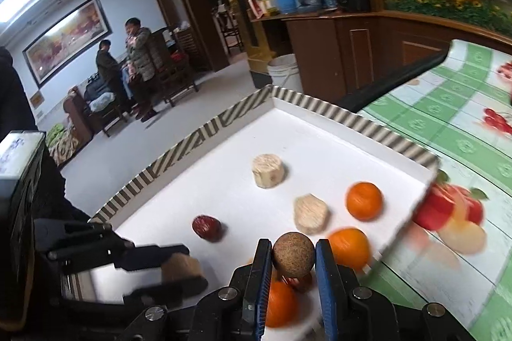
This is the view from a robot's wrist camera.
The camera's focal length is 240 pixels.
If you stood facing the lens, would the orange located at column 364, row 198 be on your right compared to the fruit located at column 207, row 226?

no

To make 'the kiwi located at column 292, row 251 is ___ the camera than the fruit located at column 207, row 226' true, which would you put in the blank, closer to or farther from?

closer to

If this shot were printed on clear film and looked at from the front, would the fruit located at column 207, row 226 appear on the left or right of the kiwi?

left

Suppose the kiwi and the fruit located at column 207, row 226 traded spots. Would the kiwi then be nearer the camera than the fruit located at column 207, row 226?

no

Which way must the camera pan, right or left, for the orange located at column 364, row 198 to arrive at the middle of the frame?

right

